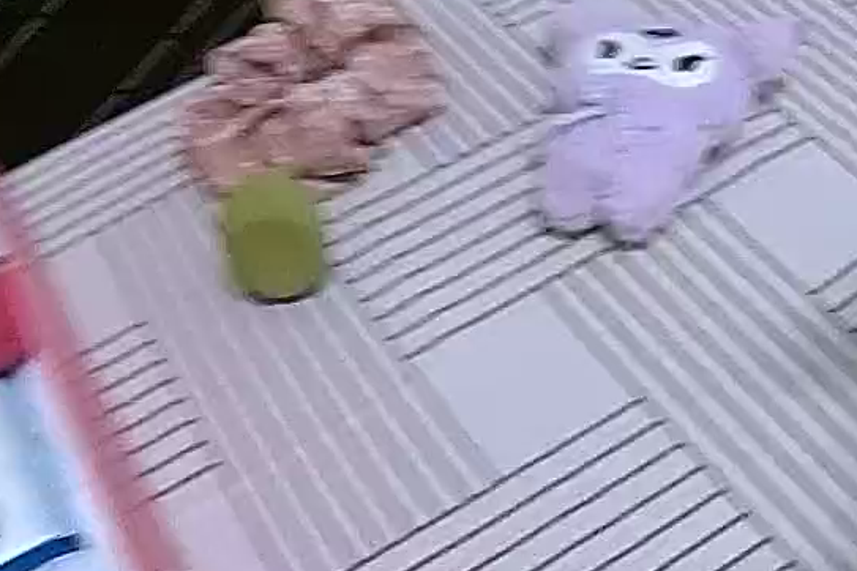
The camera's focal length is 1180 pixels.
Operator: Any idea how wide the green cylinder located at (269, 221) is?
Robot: Roughly 1.3 inches.
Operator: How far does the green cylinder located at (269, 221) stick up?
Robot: It stands 1.4 inches high.
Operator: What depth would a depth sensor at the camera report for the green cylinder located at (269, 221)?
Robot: Maybe 15.6 inches.
